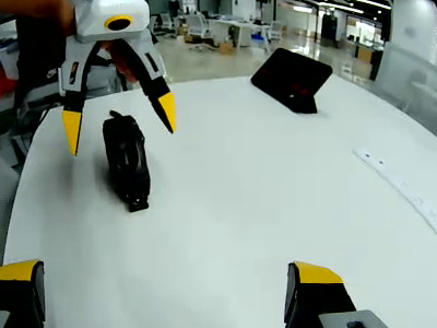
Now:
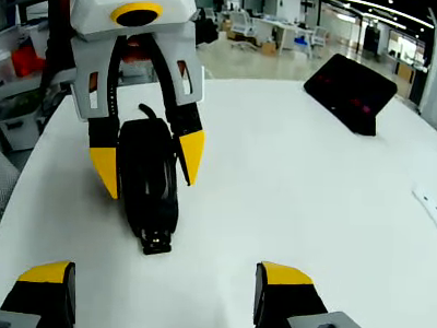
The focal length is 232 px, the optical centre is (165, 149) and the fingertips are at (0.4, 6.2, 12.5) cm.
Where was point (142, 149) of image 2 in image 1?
[120, 131]
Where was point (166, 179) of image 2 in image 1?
[139, 154]
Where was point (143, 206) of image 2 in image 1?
[125, 175]
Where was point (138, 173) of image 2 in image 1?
[119, 148]
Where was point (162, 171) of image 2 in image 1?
[135, 148]
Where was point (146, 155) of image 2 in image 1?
[124, 136]
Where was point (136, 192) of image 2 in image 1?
[118, 165]
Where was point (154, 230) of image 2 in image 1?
[134, 193]
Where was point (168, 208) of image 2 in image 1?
[143, 176]
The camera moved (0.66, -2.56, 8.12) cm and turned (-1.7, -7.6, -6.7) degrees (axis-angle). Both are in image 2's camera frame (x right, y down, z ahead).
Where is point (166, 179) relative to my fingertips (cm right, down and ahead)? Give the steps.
Match in image 1: (139, 154)
Lens distortion: small
Corrected for the turn = (139, 154) rotated by (1.7, 7.6, 6.7) degrees = (170, 146)
Disparity in y = 146 - 179 = -33 px
Pixels from centre = 146 - 149 = -3 px
Depth = (focal length * move down - pixels from centre * move ahead) / disparity = (232 * (-2.56) - (-3) * 8.12) / (-33) = (-593.92 - (-24.36)) / (-33) = -569.56 / (-33) = 17.3 cm
Right of the camera = (x - centre x) * depth / focal length = (166 - 165) * 17.3 / 232 = 0.1 cm
Down from the camera = (y - centre y) * depth / focal length = (179 - 149) * 17.3 / 232 = 2.2 cm
From the fingertips = (right, down, depth) - fingertips = (0.1, 2.2, 17.3) - (0.4, 6.2, 12.5) = (-0.3, -4.0, 4.8) cm
If I closed now, would that point be between the fingertips? no
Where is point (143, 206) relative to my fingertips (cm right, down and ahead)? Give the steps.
Match in image 1: (125, 175)
Lens distortion: small
Corrected for the turn = (125, 175) rotated by (1.7, 7.6, 6.7) degrees = (154, 165)
Disparity in y = 165 - 206 = -41 px
Pixels from centre = 165 - 149 = 16 px
Depth = (focal length * move down - pixels from centre * move ahead) / disparity = (232 * (-2.56) - 16 * 8.12) / (-41) = (-593.92 - 129.92) / (-41) = -723.84 / (-41) = 17.7 cm
Right of the camera = (x - centre x) * depth / focal length = (143 - 165) * 17.7 / 232 = -1.7 cm
Down from the camera = (y - centre y) * depth / focal length = (206 - 149) * 17.7 / 232 = 4.3 cm
From the fingertips = (right, down, depth) - fingertips = (-1.7, 4.3, 17.7) - (0.4, 6.2, 12.5) = (-2.1, -1.9, 5.2) cm
If I closed now, would that point be between the fingertips? no
